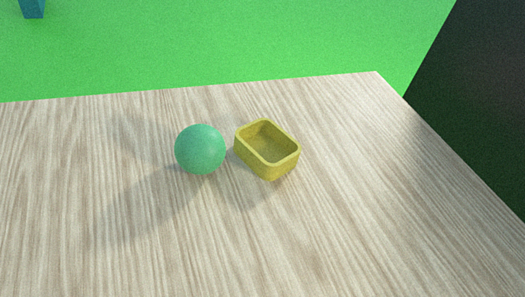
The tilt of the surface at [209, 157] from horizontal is 64°.
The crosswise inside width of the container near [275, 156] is 6.5 centimeters.
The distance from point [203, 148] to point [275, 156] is 13.8 centimeters.
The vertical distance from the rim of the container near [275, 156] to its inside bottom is 2.9 centimeters.
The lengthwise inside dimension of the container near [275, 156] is 8.4 centimeters.
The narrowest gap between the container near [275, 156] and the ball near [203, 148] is 2.5 centimeters.
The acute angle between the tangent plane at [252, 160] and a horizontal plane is 90°.
